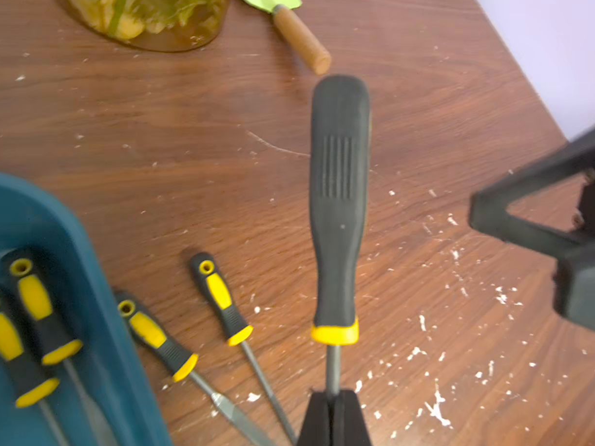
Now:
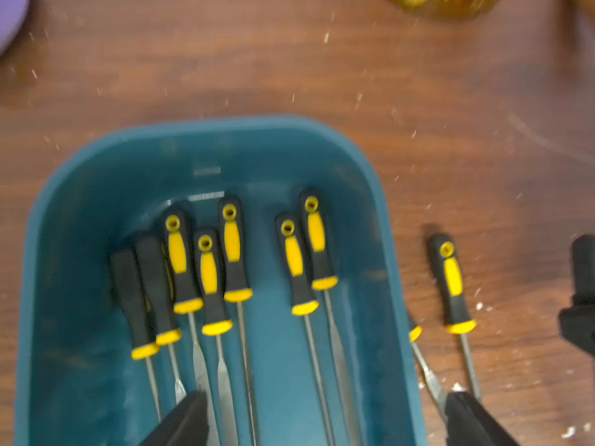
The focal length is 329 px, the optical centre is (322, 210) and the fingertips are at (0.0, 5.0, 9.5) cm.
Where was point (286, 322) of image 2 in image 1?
[13, 419]
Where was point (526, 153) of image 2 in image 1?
[270, 161]
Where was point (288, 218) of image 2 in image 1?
out of view
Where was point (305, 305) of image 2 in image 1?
[36, 389]
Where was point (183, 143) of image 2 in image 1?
out of view
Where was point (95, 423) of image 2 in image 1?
out of view
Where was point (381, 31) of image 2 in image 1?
[95, 67]
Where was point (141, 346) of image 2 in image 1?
out of view
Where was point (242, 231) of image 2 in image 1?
out of view
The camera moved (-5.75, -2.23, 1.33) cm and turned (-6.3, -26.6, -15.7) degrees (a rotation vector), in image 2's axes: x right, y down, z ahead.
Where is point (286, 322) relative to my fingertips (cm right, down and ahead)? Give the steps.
Same point in image 1: (13, 419)
Lens distortion: small
With the camera's turn undone = (13, 419) rotated by (6.3, 26.6, 15.7) degrees = (204, 280)
Shift in x = 204 - 286 = -82 px
Pixels from centre = 204 - 322 = -118 px
Depth = (focal length · move right - pixels from centre · move ahead) / shift = (329 · (-5.75) - (-118) · 1.33) / (-82) = (-1891.75 - (-156.94)) / (-82) = -1734.81 / (-82) = 21.2 cm
Right of the camera ≈ -2.3 cm
Down from the camera ≈ 6.7 cm
Offset = (right, down, depth) - fingertips = (-2.3, 6.7, 21.2) - (0.0, 5.0, 9.5) = (-2.3, 1.7, 11.7) cm
If I closed now, would that point be between the fingertips? no
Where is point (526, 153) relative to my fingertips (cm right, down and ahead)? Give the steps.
Same point in image 1: (270, 161)
Lens distortion: small
With the camera's turn undone = (270, 161) rotated by (6.3, 26.6, 15.7) degrees = (447, 129)
Shift in x = 447 - 526 = -79 px
Pixels from centre = 447 - 322 = 125 px
Depth = (focal length · move right - pixels from centre · move ahead) / shift = (329 · (-5.75) - 125 · 1.33) / (-79) = (-1891.75 - 166.25) / (-79) = -2058 / (-79) = 26.1 cm
Right of the camera ≈ 16.2 cm
Down from the camera ≈ -4.3 cm
Offset = (right, down, depth) - fingertips = (16.2, -4.3, 26.1) - (0.0, 5.0, 9.5) = (16.2, -9.3, 16.6) cm
If I closed now, would that point be between the fingertips? no
